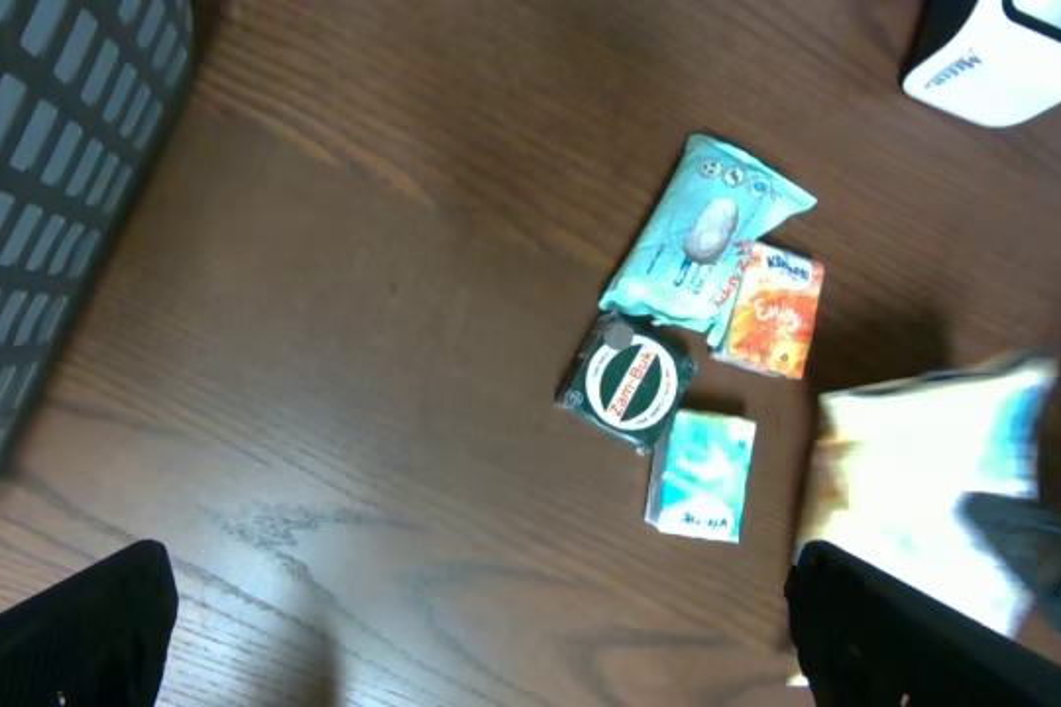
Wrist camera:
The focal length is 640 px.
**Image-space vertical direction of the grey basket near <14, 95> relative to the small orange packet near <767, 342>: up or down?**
up

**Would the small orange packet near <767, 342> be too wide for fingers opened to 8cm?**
no

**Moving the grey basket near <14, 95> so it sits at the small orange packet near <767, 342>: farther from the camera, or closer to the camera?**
farther

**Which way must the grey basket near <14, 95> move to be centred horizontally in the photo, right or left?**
right

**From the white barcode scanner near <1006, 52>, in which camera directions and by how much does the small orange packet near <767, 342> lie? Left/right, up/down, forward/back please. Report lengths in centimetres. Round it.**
left: 14cm, down: 17cm and forward: 0cm

